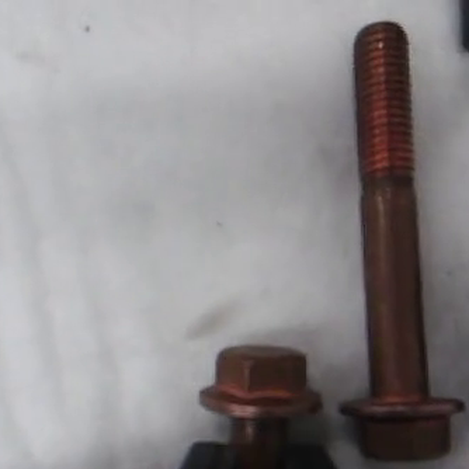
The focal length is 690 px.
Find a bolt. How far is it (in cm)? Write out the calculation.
Location: (405, 424)
Edge pixels: (402, 28), (402, 459)
Size in the image = 459 - 28 = 431 px
Real size ~ 7.1 cm
Distance = focal length * real size / size in the image = 690 * 7.1 / 431 = 11.4 cm
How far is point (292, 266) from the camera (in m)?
0.12
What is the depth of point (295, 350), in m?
0.12
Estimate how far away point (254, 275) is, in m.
0.12
